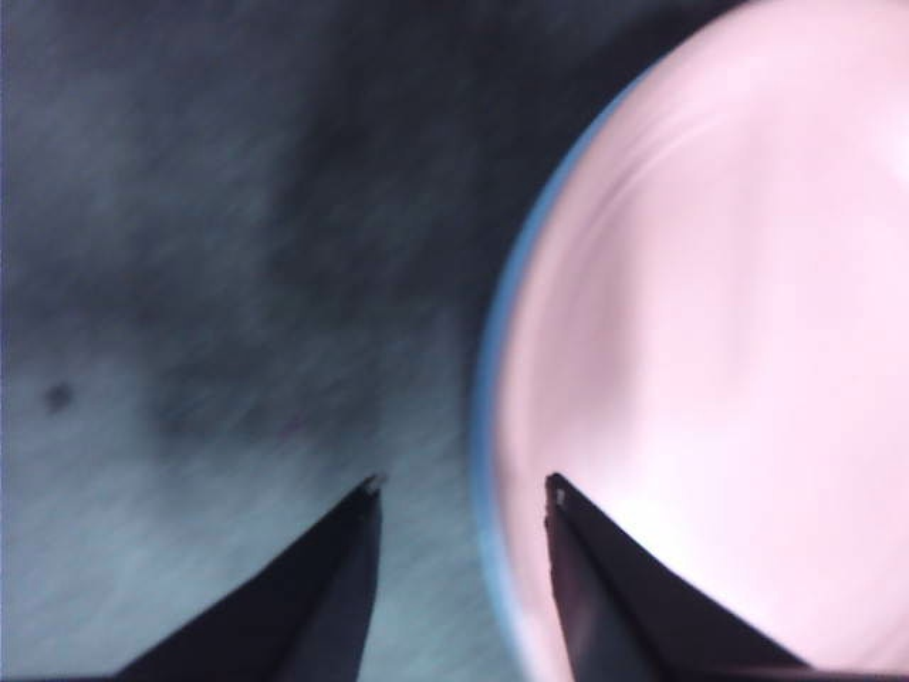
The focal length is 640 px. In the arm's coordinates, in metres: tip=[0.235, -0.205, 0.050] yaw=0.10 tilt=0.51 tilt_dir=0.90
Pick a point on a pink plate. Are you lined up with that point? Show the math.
Pink plate: at (705, 363)
Where the gripper would land: (426, 470)
Offset right in the picture ≈ 0.064 m
Offset up in the picture ≈ 0.024 m
Picture right, in the arm's axes = (cos(yaw), sin(yaw)) = (cos(0.10), sin(0.10)) = (0.995, 0.100)
Picture up, in the arm's axes = (-sin(yaw), cos(yaw)) = (-0.100, 0.995)
Move = offset right * picture right + offset up * picture up = 0.064 * (0.995, 0.100) + 0.024 * (-0.100, 0.995) = (0.061, 0.030) m
Target = tip + move = (0.235, -0.205) + (0.061, 0.030) = (0.296, -0.175) m
Length of the move = sqrt(0.061^2 + 0.030^2) = 0.068 m
Lined up (within 0.02 m)? 0.068 >= 0.02, so no
